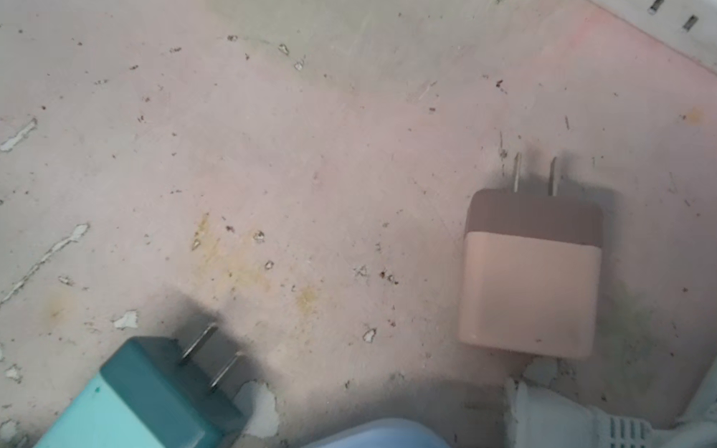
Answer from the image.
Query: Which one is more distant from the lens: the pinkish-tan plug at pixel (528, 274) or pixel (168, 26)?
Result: pixel (168, 26)
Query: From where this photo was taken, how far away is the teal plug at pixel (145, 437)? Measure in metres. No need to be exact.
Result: 0.14
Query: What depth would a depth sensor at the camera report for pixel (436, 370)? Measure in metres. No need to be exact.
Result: 0.16
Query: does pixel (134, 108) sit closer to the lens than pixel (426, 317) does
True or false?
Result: False
